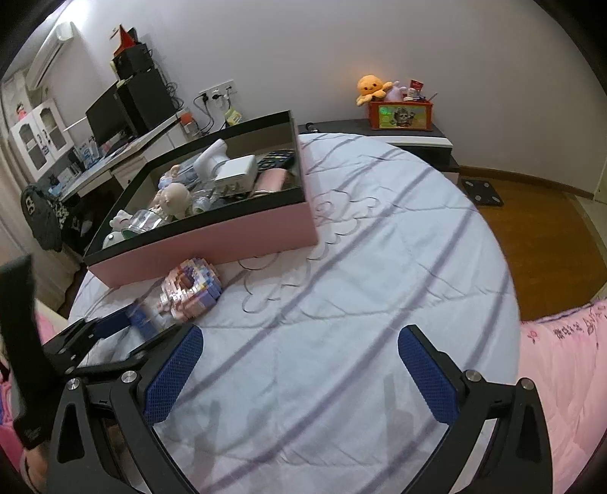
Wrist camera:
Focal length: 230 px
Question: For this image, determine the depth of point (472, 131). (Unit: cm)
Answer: 100.7

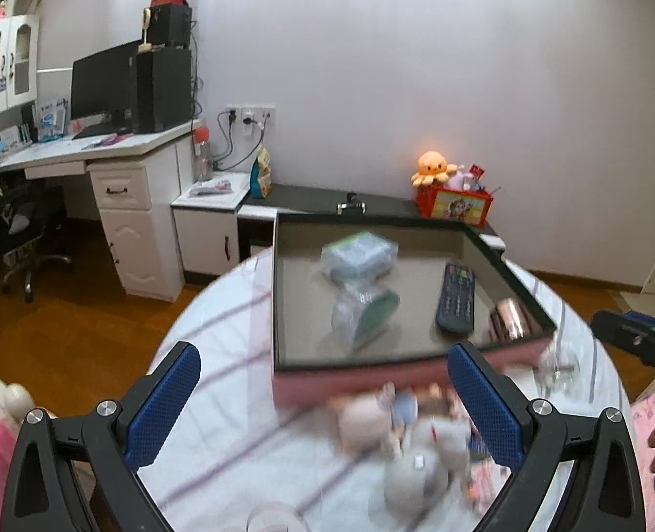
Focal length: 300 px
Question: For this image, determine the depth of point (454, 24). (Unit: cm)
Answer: 95.3

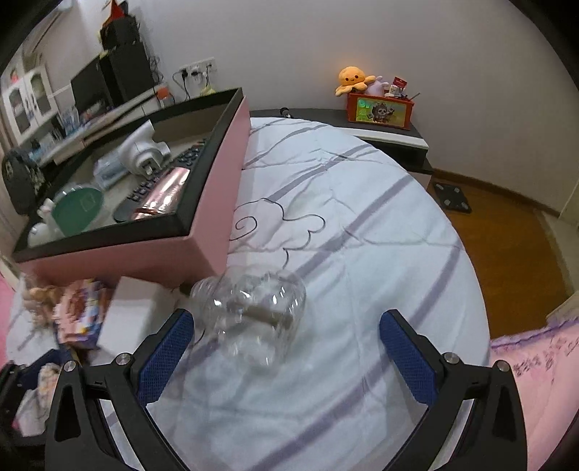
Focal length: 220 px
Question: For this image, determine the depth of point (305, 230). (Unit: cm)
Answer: 14.3

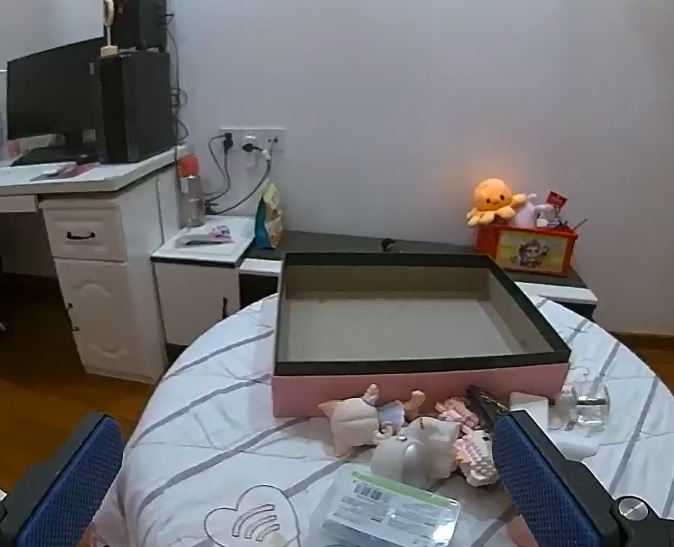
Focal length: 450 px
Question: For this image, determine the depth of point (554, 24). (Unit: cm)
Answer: 128.5

